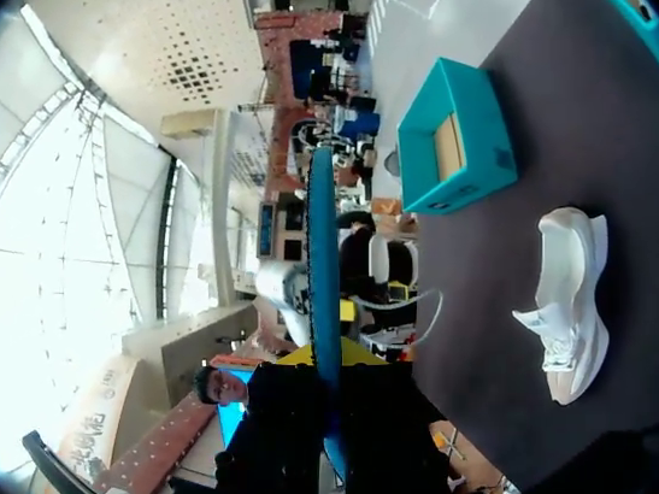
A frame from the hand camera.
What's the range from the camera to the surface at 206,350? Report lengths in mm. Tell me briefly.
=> The camera sees the surface at 206,350 at a depth of 5936 millimetres.
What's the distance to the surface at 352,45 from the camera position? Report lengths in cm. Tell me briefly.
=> The surface at 352,45 has a depth from the camera of 476.3 centimetres.
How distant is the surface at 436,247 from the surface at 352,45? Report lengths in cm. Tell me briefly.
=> The straight-line distance between the surface at 352,45 and the surface at 436,247 is 634.2 centimetres.
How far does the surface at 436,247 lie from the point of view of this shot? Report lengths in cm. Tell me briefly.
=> The surface at 436,247 lies at roughly 80.5 centimetres from the camera.
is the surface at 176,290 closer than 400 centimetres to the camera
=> no
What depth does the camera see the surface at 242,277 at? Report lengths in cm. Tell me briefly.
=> The surface at 242,277 is at a depth of 754.3 centimetres.
